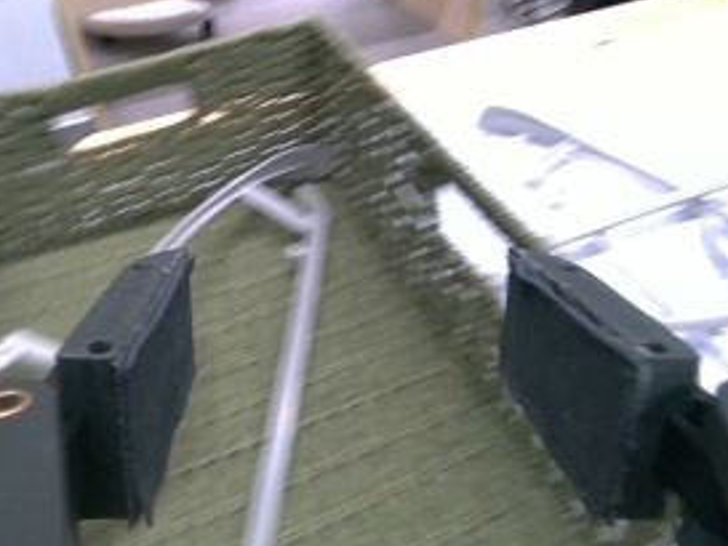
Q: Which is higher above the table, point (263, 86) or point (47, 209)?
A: point (263, 86)
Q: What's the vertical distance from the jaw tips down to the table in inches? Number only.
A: 7.1
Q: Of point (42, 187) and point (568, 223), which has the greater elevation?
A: point (42, 187)
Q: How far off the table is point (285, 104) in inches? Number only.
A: 2.6
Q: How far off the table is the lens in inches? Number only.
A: 10.6
